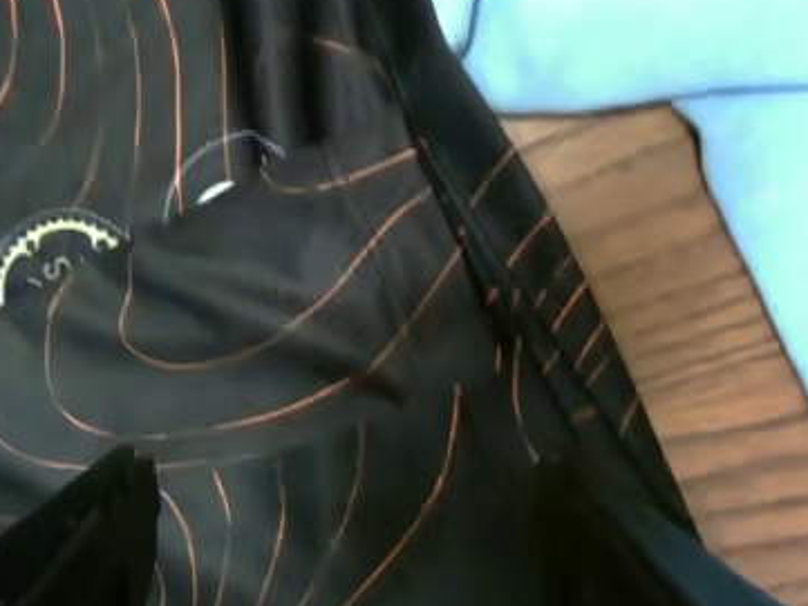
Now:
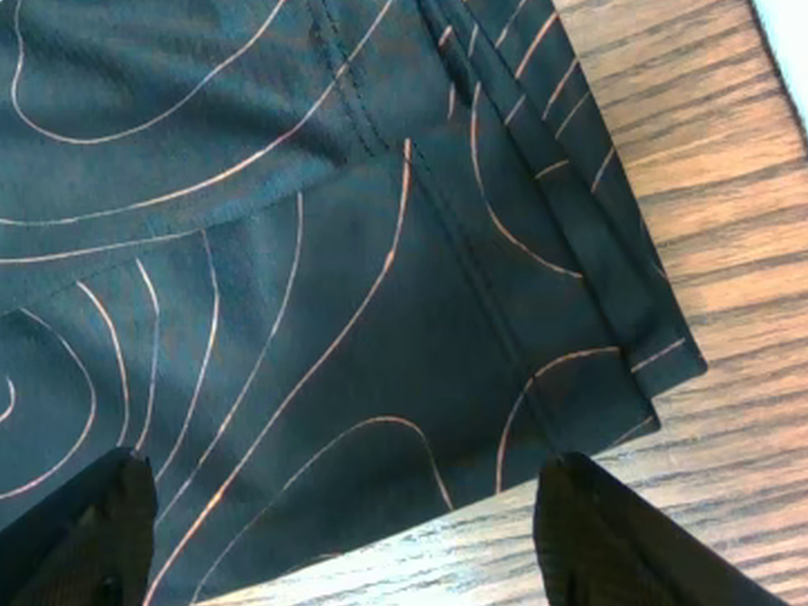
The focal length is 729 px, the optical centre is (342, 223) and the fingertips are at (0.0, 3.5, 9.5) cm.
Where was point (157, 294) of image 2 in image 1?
[231, 507]
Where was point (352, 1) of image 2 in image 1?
[414, 269]
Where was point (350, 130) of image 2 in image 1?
[409, 377]
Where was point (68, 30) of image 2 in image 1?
[171, 276]
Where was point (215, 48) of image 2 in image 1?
[297, 299]
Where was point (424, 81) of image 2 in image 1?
[473, 336]
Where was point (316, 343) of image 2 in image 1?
[371, 557]
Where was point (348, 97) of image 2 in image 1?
[408, 350]
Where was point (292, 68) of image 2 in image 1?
[361, 323]
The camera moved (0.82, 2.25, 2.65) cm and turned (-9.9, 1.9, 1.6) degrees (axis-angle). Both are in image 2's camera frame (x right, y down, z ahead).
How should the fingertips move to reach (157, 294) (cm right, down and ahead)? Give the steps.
Match in image 1: (231, 507)
Lens distortion: small
Corrected for the turn = (231, 507) rotated by (9.9, -1.9, -1.6) degrees = (218, 374)
Parallax in y = 374 - 294 = 80 px
Pixels from centre = 374 - 223 = 151 px
Depth = (focal length * move down - pixels from centre * move ahead) / parallax = (729 * 2.25 - 151 * 2.65) / 80 = (1640.25 - 400.15) / 80 = 1240.1 / 80 = 15.5 cm
Right of the camera = (x - centre x) * depth / focal length = (157 - 342) * 15.5 / 729 = -3.9 cm
Down from the camera = (y - centre y) * depth / focal length = (294 - 223) * 15.5 / 729 = 1.5 cm
From the fingertips = (right, down, depth) - fingertips = (-3.9, 1.5, 15.5) - (0.0, 3.5, 9.5) = (-3.9, -2.0, 6.0) cm
Between the fingers? no
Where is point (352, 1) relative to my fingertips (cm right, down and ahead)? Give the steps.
Match in image 1: (414, 269)
Lens distortion: small
Corrected for the turn = (414, 269) rotated by (9.9, -1.9, -1.6) degrees = (389, 141)
Parallax in y = 141 - 1 = 140 px
Pixels from centre = 141 - 223 = -82 px
Depth = (focal length * move down - pixels from centre * move ahead) / parallax = (729 * 2.25 - (-82) * 2.65) / 140 = (1640.25 - (-217.3)) / 140 = 1857.55 / 140 = 13.3 cm
Right of the camera = (x - centre x) * depth / focal length = (352 - 342) * 13.3 / 729 = 0.2 cm
Down from the camera = (y - centre y) * depth / focal length = (1 - 223) * 13.3 / 729 = -4.1 cm
From the fingertips = (right, down, depth) - fingertips = (0.2, -4.1, 13.3) - (0.0, 3.5, 9.5) = (0.2, -7.6, 3.8) cm
Between the fingers? no
